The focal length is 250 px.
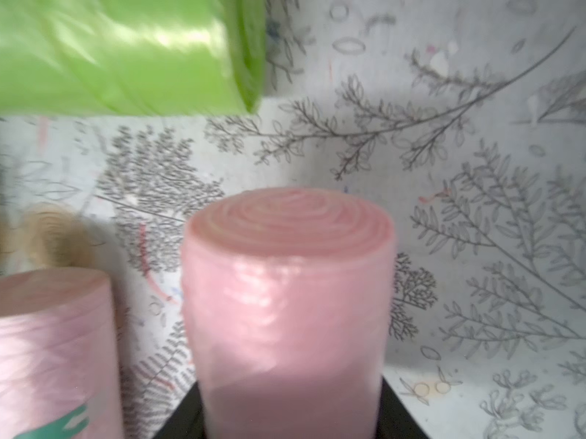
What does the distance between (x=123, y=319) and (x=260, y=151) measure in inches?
4.12

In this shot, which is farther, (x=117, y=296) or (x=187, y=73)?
(x=117, y=296)

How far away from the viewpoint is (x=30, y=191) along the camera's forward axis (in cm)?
11.5

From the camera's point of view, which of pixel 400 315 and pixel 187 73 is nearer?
pixel 187 73

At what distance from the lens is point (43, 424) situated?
88mm

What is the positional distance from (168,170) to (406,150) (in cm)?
9.7

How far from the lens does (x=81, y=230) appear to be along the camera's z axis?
0.379 ft

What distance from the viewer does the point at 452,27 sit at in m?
0.09

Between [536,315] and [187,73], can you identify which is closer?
[187,73]

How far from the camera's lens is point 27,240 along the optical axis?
0.394ft

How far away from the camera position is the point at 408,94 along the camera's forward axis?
0.09 meters

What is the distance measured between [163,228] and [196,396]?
0.07m

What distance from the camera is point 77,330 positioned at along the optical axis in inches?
3.67

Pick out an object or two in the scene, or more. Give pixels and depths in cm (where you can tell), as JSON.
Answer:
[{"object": "green roll", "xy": [95, 53], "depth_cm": 5.9}, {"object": "pink roll", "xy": [288, 296]}]

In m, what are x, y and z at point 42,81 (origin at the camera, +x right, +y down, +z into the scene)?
(-0.068, -0.035, 0.066)

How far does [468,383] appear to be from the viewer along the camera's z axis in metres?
0.11

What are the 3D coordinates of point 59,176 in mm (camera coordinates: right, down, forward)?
(-107, -19, 112)

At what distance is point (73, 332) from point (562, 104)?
7.56 inches
